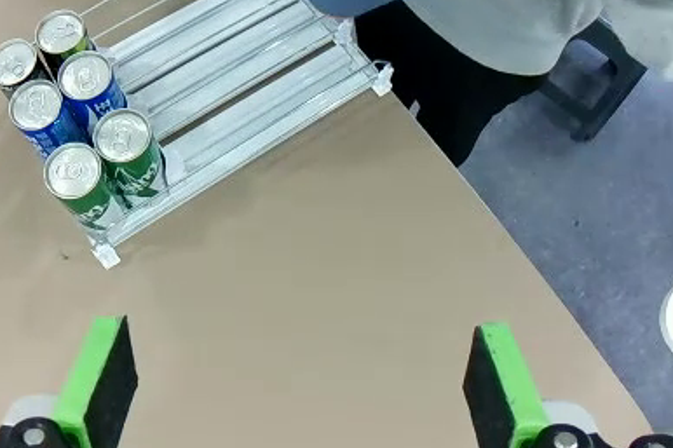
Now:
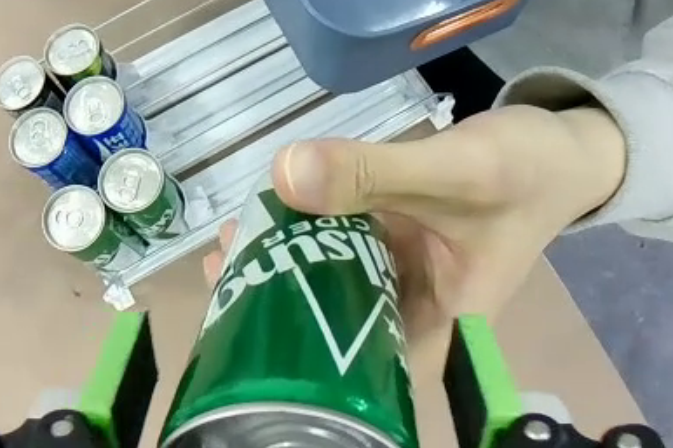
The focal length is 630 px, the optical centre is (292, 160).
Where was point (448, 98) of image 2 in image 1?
[388, 66]
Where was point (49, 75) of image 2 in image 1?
[40, 55]
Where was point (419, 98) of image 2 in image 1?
[360, 68]
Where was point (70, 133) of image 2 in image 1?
[65, 99]
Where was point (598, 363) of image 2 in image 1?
[544, 291]
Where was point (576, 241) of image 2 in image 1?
[515, 224]
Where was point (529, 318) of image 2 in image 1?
[476, 253]
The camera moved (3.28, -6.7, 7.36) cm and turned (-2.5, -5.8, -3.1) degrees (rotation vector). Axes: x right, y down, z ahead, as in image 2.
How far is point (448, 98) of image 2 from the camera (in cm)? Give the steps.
In image 1: (388, 66)
Lens distortion: small
Corrected for the turn = (388, 66) rotated by (2.5, 5.8, 3.1) degrees = (461, 43)
Parallax in y = 43 - 98 = -55 px
Pixels from centre = 43 - 160 = -117 px
Depth = (focal length · move down - pixels from centre · move ahead) / parallax = (630 · (-6.7) - (-117) · 7.36) / (-55) = (-4221 - (-861.12)) / (-55) = -3359.88 / (-55) = 61.1 cm
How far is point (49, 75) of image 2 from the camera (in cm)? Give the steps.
In image 1: (40, 55)
Lens distortion: too large to triangulate
Estimated depth ≈ 53.2 cm
